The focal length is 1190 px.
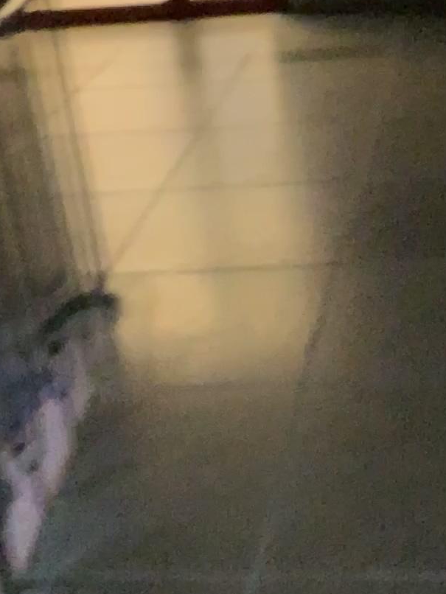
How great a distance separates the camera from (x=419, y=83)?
4.90 meters

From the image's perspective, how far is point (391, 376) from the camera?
2.73m

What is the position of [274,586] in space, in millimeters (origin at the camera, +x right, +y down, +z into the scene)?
(93, 515, 2116)

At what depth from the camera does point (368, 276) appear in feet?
10.6

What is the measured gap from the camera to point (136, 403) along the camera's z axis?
280cm

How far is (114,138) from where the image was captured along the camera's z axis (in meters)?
4.70

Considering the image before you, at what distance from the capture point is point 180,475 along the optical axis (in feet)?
8.17

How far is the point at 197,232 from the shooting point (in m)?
3.70

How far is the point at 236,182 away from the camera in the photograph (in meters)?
4.06

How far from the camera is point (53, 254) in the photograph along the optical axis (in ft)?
10.4
